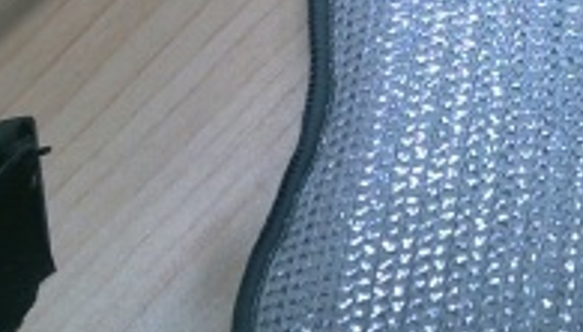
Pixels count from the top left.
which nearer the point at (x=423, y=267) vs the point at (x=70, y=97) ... the point at (x=423, y=267)
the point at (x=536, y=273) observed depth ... 14.1 centimetres
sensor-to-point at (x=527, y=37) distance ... 15.1 centimetres
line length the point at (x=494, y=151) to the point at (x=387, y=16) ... 4.1 centimetres
